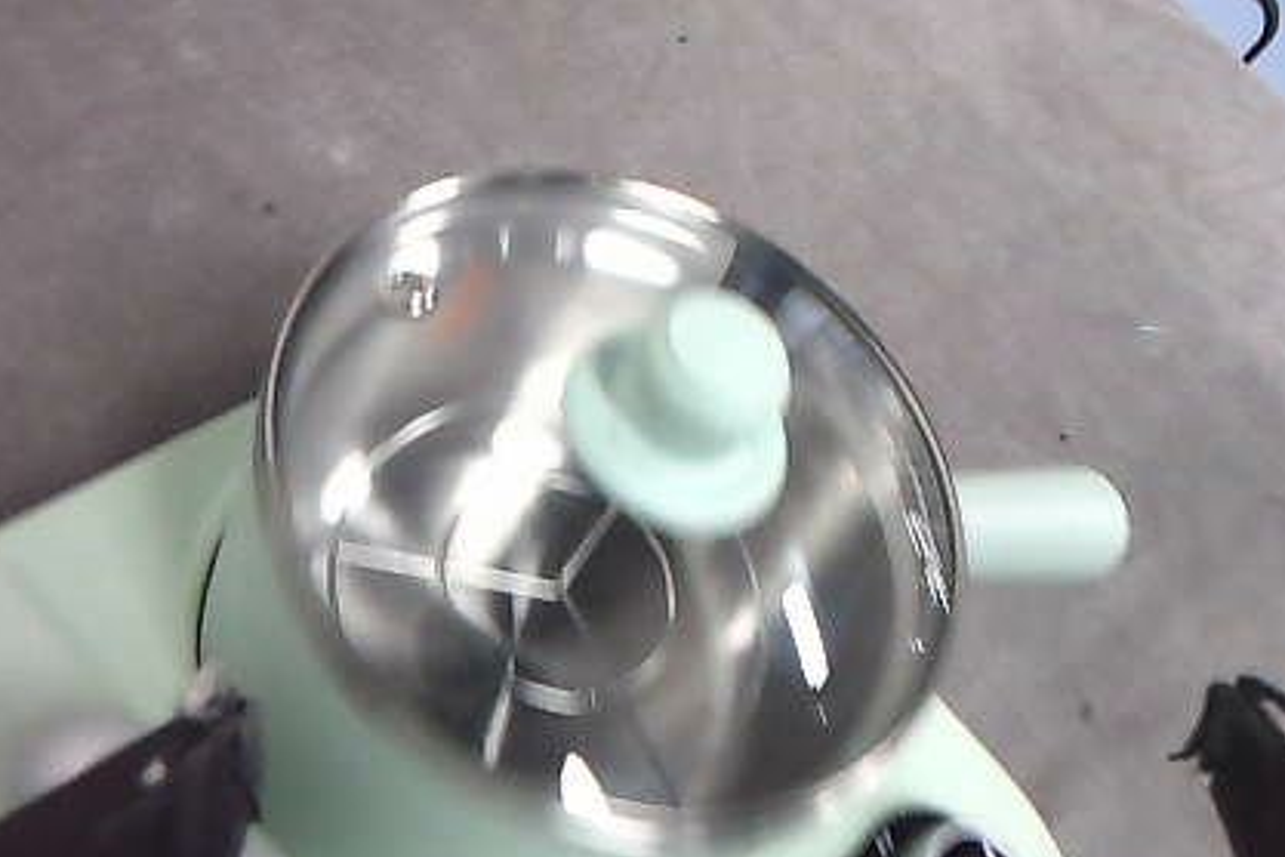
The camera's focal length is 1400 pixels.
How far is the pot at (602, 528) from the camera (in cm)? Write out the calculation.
Physical span ≈ 14.8 cm
Opposite edges: (331, 260), (821, 806)
Span in the image = √((821 − 331)² + (806 − 260)²) = 734 px
Depth = focal length × physical span / span in the image = 1400 × 14.8 / 734 = 28.2 cm
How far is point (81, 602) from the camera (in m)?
0.318
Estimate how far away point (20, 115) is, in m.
0.455
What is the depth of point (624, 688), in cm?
28.5
